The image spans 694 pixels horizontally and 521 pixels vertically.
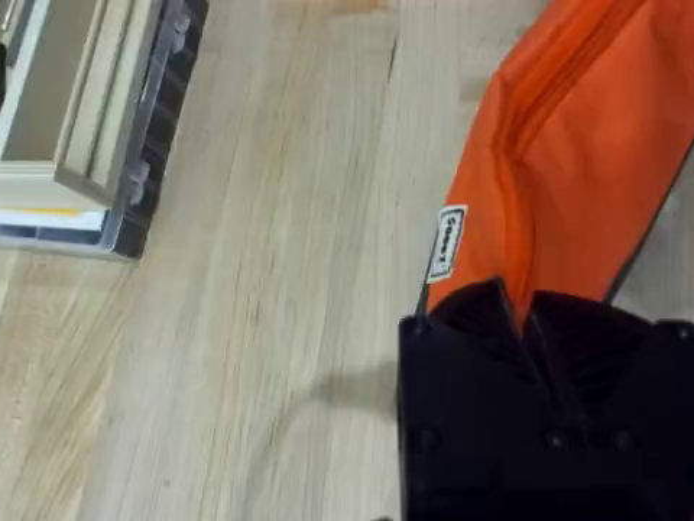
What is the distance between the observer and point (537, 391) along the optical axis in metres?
0.114

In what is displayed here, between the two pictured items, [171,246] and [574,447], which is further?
[171,246]

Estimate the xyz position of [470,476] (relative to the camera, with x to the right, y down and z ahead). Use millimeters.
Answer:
(23, 40, 95)

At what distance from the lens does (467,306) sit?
0.505 ft

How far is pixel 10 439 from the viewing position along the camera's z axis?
0.328 m

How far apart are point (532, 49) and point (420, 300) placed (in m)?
0.130

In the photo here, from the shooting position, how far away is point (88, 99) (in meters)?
0.313

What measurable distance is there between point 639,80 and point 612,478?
0.186 metres

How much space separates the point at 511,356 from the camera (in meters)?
0.126

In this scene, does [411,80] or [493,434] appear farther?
[411,80]

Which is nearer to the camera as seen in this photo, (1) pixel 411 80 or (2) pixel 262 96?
(1) pixel 411 80

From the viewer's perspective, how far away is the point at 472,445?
102 millimetres

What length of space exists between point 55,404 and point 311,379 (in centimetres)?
15.9

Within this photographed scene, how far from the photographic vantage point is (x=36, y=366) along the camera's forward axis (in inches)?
13.27

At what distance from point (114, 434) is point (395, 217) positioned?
20.2 cm

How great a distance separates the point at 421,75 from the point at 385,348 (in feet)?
0.546

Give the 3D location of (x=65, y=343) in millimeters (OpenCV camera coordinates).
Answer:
(-171, 51, 336)

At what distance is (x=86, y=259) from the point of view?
34.8cm

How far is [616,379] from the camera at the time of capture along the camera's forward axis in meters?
0.118

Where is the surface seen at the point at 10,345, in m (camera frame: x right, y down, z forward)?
(-0.209, 0.053, 0.347)

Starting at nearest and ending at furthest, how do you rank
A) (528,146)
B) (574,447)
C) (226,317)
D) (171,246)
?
(574,447) < (528,146) < (226,317) < (171,246)

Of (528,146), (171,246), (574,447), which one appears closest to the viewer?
(574,447)

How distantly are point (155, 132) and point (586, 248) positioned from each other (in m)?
0.263
